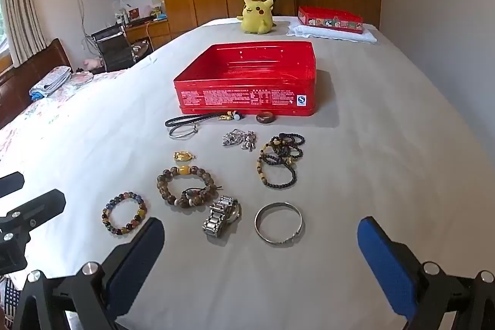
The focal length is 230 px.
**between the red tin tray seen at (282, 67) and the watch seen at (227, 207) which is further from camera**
The red tin tray lies farther out.

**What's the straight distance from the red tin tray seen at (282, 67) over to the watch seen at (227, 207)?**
Roughly 41.2 cm in a straight line.

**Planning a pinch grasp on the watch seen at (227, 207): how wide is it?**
It measures about 2.9 cm.

